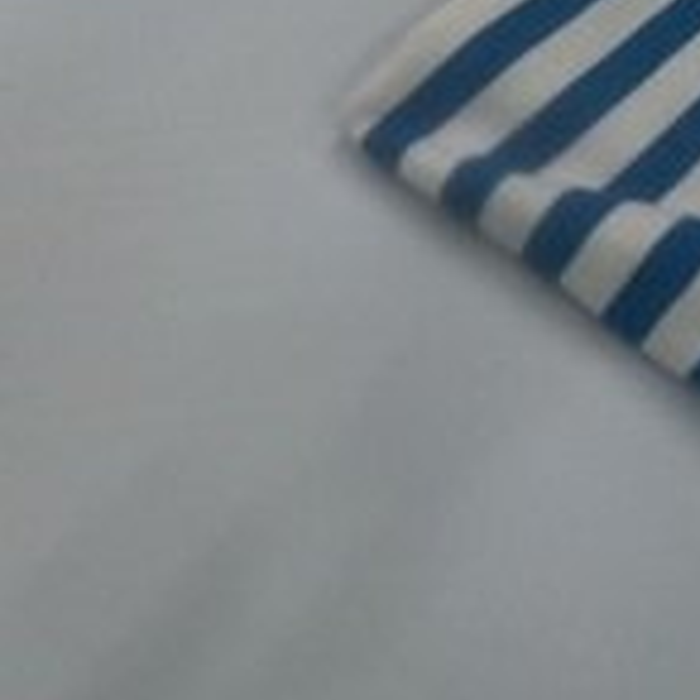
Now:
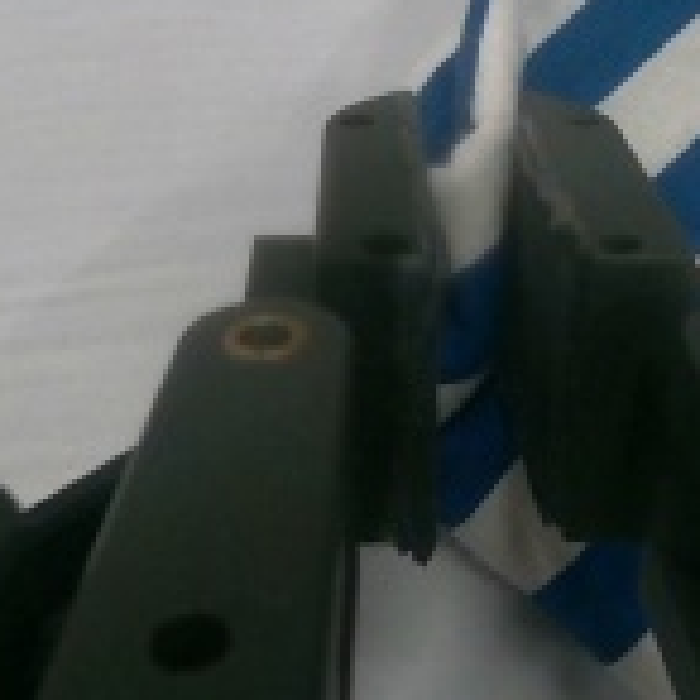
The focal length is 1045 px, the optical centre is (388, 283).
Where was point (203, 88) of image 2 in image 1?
[343, 36]
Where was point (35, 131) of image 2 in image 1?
[256, 53]
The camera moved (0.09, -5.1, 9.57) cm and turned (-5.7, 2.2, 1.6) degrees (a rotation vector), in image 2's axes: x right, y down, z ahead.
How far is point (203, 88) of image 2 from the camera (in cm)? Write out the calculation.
Same point in image 1: (343, 36)
Lens distortion: small
Without the rotation = (343, 36) rotated by (5.7, -2.2, -1.6) degrees = (292, -76)
Parallax in y = -76 - 88 = -164 px
Pixels from centre = -76 - 283 = -359 px
Depth = (focal length * move down - pixels from centre * move ahead) / parallax = (1045 * (-5.1) - (-359) * 9.57) / (-164) = (-5329.5 - (-3435.63)) / (-164) = -1893.87 / (-164) = 11.5 cm
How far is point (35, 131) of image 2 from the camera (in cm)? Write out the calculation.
Same point in image 1: (256, 53)
Lens distortion: small
Without the rotation = (256, 53) rotated by (5.7, -2.2, -1.6) degrees = (203, -56)
Parallax in y = -56 - 131 = -187 px
Pixels from centre = -56 - 283 = -339 px
Depth = (focal length * move down - pixels from centre * move ahead) / parallax = (1045 * (-5.1) - (-339) * 9.57) / (-187) = (-5329.5 - (-3244.23)) / (-187) = -2085.27 / (-187) = 11.2 cm
